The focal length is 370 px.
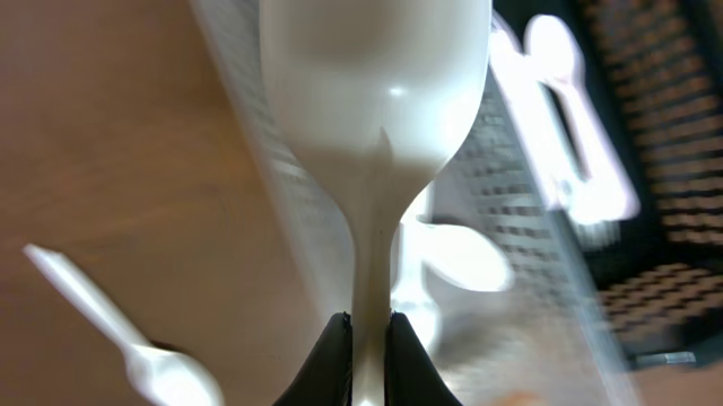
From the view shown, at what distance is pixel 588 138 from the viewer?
264 millimetres

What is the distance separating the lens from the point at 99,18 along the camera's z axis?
10.58 inches

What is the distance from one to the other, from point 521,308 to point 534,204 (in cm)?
7.9

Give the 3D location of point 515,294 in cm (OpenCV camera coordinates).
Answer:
(11.3, 6.8, 27.4)

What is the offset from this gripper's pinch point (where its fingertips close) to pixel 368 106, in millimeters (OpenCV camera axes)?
(2, -64, 20)

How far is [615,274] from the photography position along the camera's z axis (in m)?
0.268

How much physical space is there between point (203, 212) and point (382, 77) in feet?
0.669

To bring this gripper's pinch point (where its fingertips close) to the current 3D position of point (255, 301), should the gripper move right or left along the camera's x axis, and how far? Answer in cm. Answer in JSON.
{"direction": "left", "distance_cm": 8.0}

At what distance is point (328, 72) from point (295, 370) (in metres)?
0.232

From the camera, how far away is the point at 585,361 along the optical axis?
279mm

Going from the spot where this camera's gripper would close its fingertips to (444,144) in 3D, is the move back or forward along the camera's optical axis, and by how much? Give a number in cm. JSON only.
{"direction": "forward", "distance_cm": 2.4}

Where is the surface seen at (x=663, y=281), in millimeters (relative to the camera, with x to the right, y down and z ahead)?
(200, 52, 242)

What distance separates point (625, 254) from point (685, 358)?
0.321 feet

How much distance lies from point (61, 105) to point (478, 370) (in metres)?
0.368

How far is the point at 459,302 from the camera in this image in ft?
0.896

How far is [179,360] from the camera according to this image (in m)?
0.268

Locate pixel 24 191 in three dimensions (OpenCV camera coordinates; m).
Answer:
(-0.250, -0.009, 0.267)

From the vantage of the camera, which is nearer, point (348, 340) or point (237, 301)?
point (348, 340)

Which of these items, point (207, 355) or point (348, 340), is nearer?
point (348, 340)

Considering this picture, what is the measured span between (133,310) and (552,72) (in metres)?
0.353

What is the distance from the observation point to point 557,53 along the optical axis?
0.861 ft

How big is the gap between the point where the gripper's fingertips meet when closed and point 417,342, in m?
0.024

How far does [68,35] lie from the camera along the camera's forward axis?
26.8 centimetres

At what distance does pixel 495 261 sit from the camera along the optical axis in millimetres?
272
